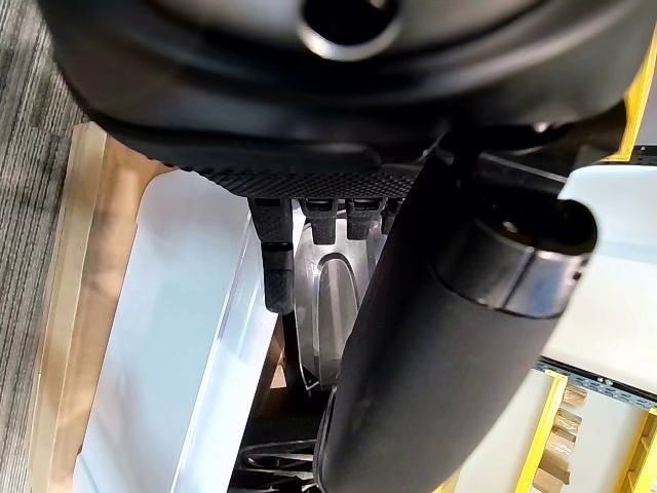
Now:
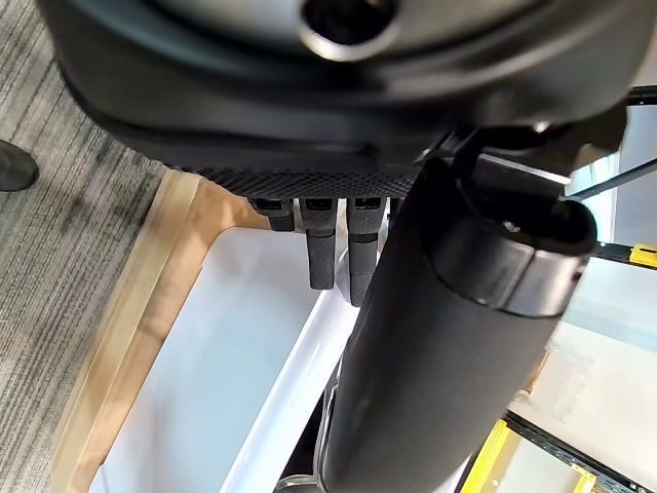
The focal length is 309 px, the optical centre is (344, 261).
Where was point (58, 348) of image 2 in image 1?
[3, 349]
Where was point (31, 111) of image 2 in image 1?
out of view
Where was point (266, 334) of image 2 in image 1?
[212, 265]
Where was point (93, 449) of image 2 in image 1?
[66, 440]
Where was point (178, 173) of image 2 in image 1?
[87, 127]
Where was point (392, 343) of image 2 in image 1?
on the gripper
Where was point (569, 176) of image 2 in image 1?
on the gripper
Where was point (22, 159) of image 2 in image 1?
out of view
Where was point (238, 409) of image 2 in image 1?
[196, 348]
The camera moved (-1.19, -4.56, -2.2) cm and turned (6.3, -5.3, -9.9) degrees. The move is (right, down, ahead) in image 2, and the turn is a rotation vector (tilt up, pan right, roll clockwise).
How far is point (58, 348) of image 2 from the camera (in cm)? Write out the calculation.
Same point in image 1: (3, 349)
Lens distortion: too large to triangulate
Depth by eye ≈ 47.4 cm
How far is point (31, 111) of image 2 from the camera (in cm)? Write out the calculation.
Same point in image 1: out of view, so can't triangulate
Depth by eye ≈ 38.8 cm
